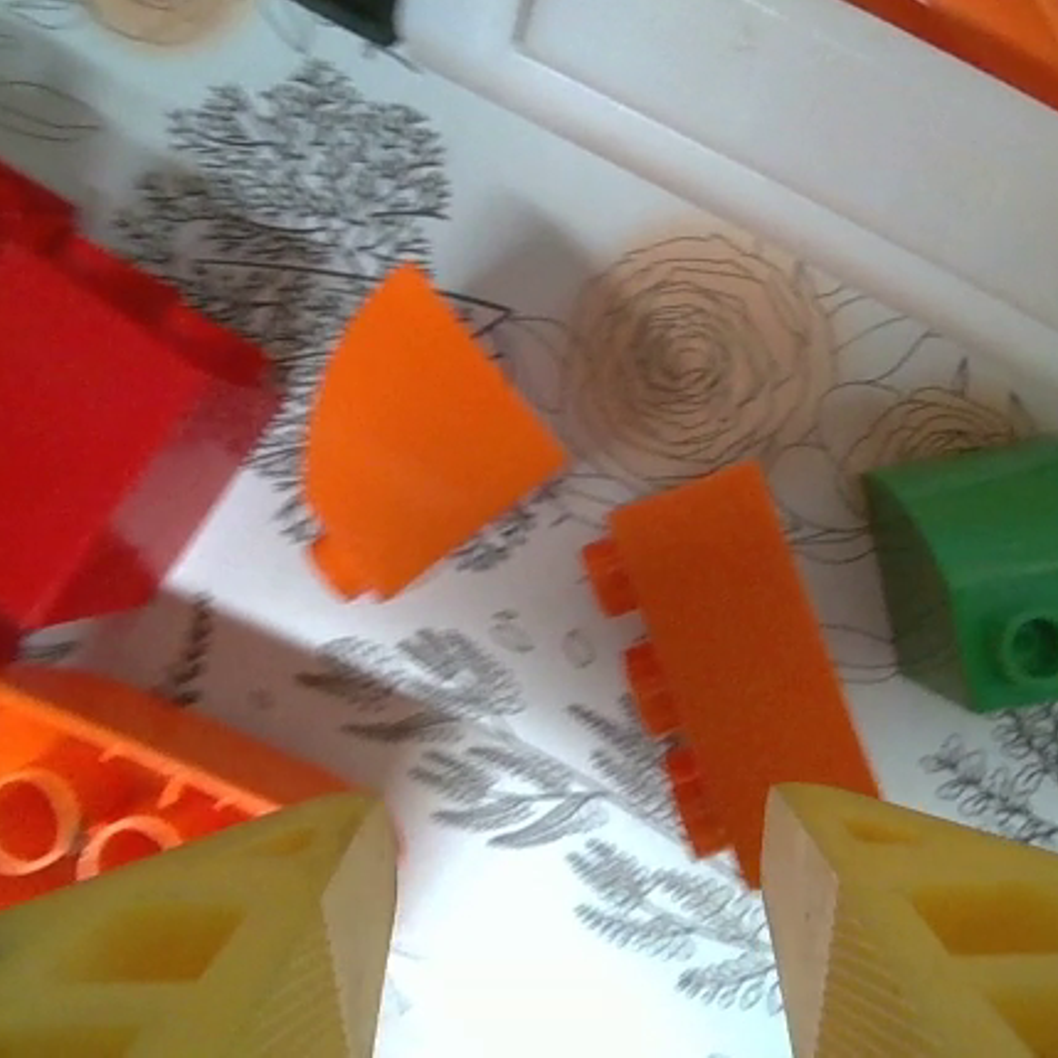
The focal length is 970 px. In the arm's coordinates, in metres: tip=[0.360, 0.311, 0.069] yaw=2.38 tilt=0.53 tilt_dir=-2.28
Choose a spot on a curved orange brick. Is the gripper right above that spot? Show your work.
Curved orange brick: pixel (427, 442)
Going straight down, the gripper lands at: (587, 732)
Error right in the image ≈ -0.018 m
Error up in the image ≈ 0.041 m
Image right, in the arm's axes = (cos(yaw), sin(yaw)) = (cos(2.38), sin(2.38)) = (-0.724, 0.690)
Image up, in the arm's axes = (-sin(yaw), cos(yaw)) = (-0.690, -0.724)
Move = error right × image right + error up × image up = -0.018 × (-0.724, 0.690) + 0.041 × (-0.690, -0.724) = (-0.015, -0.042) m
Target = tip + move = (0.360, 0.311) + (-0.015, -0.042) = (0.345, 0.269) m
Length of the move = √((-0.015)² + (-0.042)²) = 0.045 m
Lined up (within 0.02 m)? 0.045 ≥ 0.02, so no
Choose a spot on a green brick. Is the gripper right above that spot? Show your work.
Green brick: pixel (1041, 570)
Going straight down, the gripper lands at: (587, 732)
Error right in the image ≈ 0.056 m
Error up in the image ≈ 0.024 m
Image right, in the arm's axes = (cos(yaw), sin(yaw)) = (cos(2.38), sin(2.38)) = (-0.724, 0.690)
Image up, in the arm's axes = (-sin(yaw), cos(yaw)) = (-0.690, -0.724)
Move = error right × image right + error up × image up = 0.056 × (-0.724, 0.690) + 0.024 × (-0.690, -0.724) = (-0.057, 0.021) m
Target = tip + move = (0.360, 0.311) + (-0.057, 0.021) = (0.303, 0.332) m
Length of the move = √((-0.057)² + 0.021²) = 0.061 m
Lined up (within 0.02 m)? 0.061 ≥ 0.02, so no
